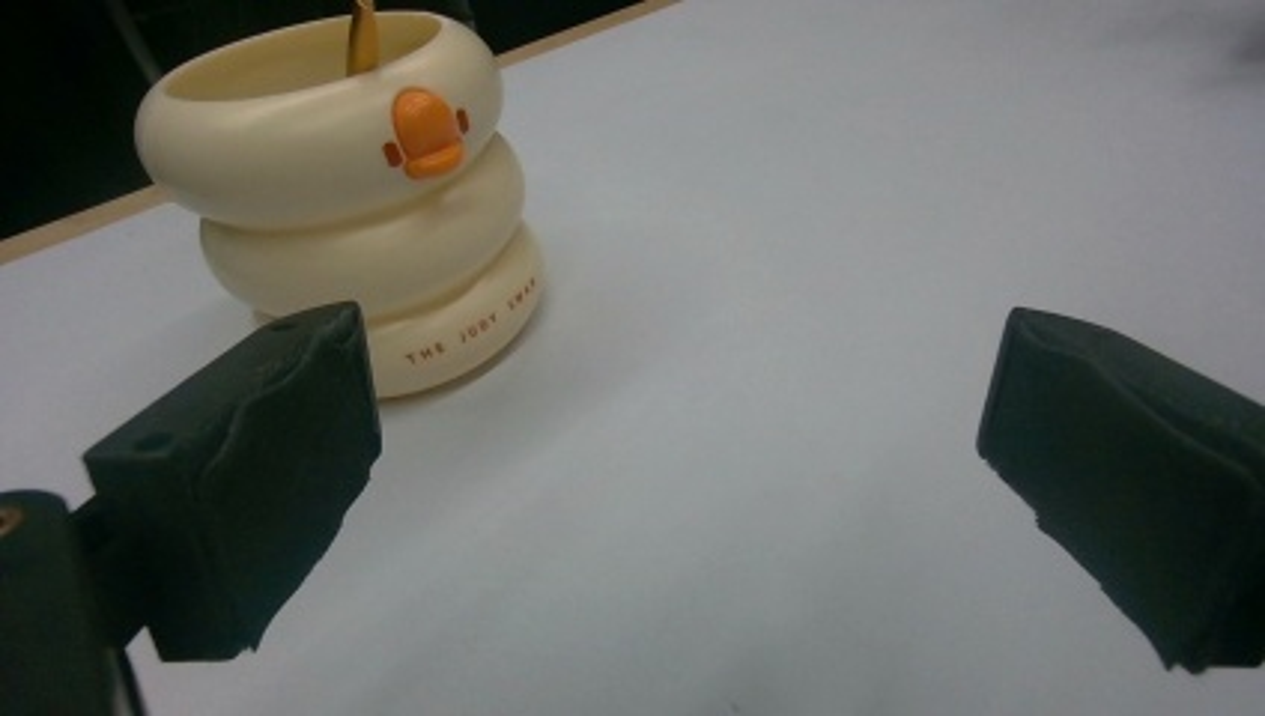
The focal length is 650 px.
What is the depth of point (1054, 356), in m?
0.07
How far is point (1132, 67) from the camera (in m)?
0.39
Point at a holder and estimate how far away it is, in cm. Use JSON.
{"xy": [344, 195], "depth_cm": 16.7}
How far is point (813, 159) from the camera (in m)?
0.33
